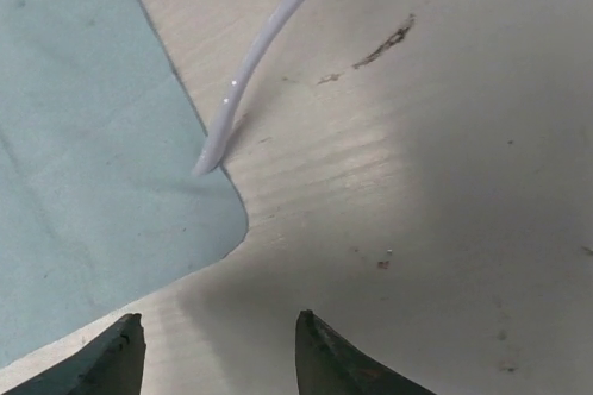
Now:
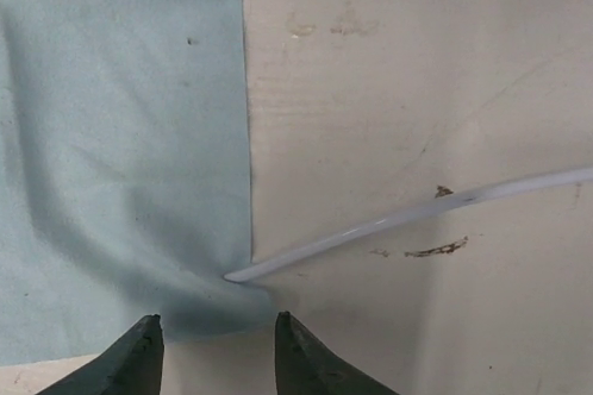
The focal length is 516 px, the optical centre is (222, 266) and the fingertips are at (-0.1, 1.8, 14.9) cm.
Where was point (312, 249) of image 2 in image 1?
[244, 105]
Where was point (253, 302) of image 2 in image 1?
[231, 200]
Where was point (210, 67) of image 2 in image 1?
out of view
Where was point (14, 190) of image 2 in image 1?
[11, 187]
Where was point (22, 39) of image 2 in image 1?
out of view
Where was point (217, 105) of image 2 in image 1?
[121, 25]
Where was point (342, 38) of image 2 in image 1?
out of view
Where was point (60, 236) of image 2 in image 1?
[55, 211]
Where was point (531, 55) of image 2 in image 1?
out of view
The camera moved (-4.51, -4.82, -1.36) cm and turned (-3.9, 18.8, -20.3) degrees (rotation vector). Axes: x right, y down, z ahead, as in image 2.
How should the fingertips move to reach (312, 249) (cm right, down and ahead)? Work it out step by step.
Match in image 1: (244, 105)
Lens distortion: small
Corrected for the turn = (244, 105) rotated by (3.9, -18.8, 20.3) degrees = (138, 50)
Disparity in y = 50 - 249 = -199 px
Pixels from centre = 50 - 266 = -216 px
Depth = (focal length * move down - pixels from centre * move ahead) / disparity = (516 * (-4.82) - (-216) * (-1.36)) / (-199) = (-2487.12 - 293.76) / (-199) = -2780.88 / (-199) = 14.0 cm
Right of the camera = (x - centre x) * depth / focal length = (312 - 222) * 14.0 / 516 = 2.4 cm
Down from the camera = (y - centre y) * depth / focal length = (249 - 266) * 14.0 / 516 = -0.5 cm
Offset = (right, down, depth) - fingertips = (2.4, -0.5, 14.0) - (-0.1, 1.8, 14.9) = (2.5, -2.3, -0.9) cm
Would closing now pinch that exact spot? no
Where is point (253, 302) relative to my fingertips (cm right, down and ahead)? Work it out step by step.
Match in image 1: (231, 200)
Lens distortion: small
Corrected for the turn = (231, 200) rotated by (3.9, -18.8, 20.3) degrees = (90, 138)
Disparity in y = 138 - 302 = -164 px
Pixels from centre = 138 - 266 = -128 px
Depth = (focal length * move down - pixels from centre * move ahead) / disparity = (516 * (-4.82) - (-128) * (-1.36)) / (-164) = (-2487.12 - 174.08) / (-164) = -2661.2 / (-164) = 16.2 cm
Right of the camera = (x - centre x) * depth / focal length = (253 - 222) * 16.2 / 516 = 1.0 cm
Down from the camera = (y - centre y) * depth / focal length = (302 - 266) * 16.2 / 516 = 1.1 cm
Offset = (right, down, depth) - fingertips = (1.0, 1.1, 16.2) - (-0.1, 1.8, 14.9) = (1.1, -0.7, 1.3) cm
Would closing now pinch that exact spot? maybe
